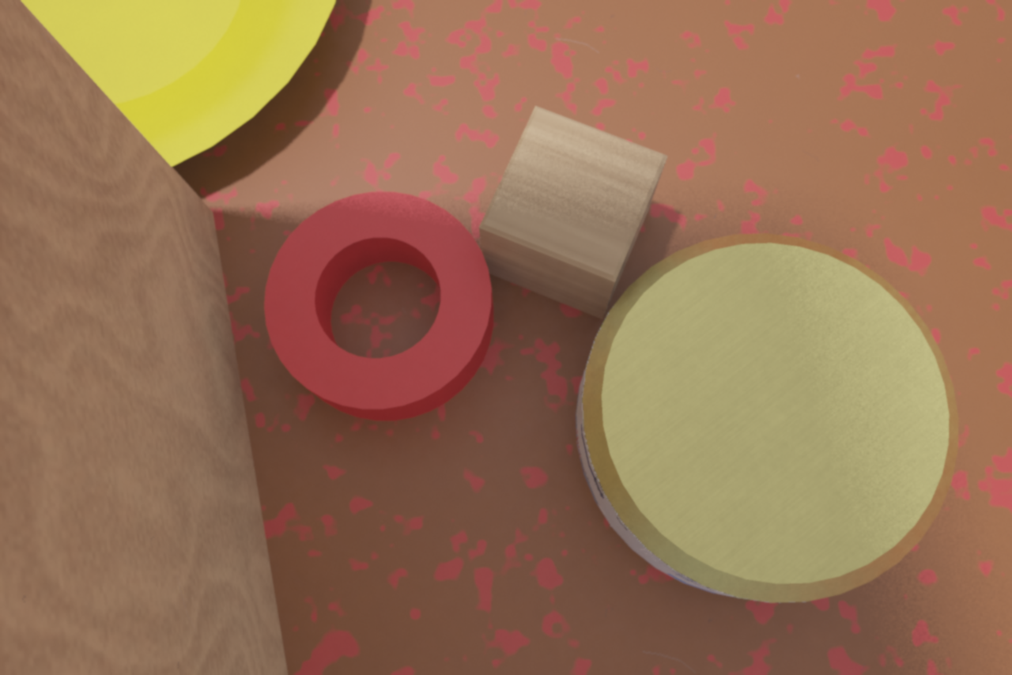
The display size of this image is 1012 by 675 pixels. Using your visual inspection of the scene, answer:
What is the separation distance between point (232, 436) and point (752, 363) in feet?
0.415

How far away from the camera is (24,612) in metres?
0.110

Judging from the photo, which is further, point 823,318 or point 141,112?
point 141,112

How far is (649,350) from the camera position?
19.6 centimetres

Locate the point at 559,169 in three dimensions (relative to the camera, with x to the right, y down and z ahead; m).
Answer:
(0.013, -0.041, 0.207)

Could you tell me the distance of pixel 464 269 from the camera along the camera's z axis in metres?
0.218

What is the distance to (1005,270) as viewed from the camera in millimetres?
235

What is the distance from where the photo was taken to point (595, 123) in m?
0.248

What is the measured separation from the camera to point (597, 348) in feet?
0.653

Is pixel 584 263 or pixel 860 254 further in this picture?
pixel 860 254

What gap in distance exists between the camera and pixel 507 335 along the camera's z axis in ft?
0.766

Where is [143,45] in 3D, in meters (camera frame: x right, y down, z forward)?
(-0.107, -0.086, 0.253)

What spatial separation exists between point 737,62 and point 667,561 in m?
0.149

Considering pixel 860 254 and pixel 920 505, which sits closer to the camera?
pixel 920 505

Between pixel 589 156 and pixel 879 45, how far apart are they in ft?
0.357

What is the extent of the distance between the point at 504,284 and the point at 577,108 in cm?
5.8

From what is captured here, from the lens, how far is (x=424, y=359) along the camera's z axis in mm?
213

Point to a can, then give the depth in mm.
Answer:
(767, 420), 191 mm
